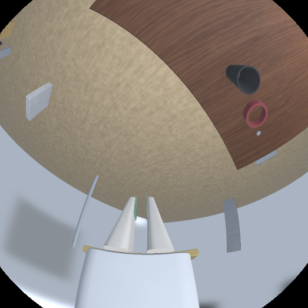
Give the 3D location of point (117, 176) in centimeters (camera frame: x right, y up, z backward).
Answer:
(-70.8, -43.8, -222.4)

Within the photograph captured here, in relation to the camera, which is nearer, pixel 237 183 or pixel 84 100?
pixel 84 100

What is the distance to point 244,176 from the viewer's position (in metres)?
1.830

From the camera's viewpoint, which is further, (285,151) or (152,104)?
(285,151)

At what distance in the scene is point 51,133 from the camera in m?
1.556

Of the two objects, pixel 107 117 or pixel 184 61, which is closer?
pixel 184 61

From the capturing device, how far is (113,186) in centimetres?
261.8

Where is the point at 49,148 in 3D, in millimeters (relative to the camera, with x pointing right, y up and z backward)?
(-2243, 105, -1882)

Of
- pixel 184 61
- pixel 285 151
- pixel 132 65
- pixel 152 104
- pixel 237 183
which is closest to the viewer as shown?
pixel 184 61

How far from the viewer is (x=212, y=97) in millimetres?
287

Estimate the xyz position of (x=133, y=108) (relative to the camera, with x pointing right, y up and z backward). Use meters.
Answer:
(-0.211, 0.470, -1.149)

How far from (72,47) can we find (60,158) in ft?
7.414

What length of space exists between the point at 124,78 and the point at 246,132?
1.038m

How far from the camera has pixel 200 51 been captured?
0.198m

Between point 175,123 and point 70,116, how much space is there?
1.354 metres

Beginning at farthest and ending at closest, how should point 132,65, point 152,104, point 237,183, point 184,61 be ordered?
point 237,183
point 152,104
point 132,65
point 184,61

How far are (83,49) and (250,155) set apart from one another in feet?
4.934

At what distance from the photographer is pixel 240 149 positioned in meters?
0.412

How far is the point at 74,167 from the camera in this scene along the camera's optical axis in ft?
7.452

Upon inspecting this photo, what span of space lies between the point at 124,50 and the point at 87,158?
1.797 meters

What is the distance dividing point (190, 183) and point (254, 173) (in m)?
1.326

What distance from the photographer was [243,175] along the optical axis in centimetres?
180.3

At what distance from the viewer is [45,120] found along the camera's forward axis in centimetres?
133.6
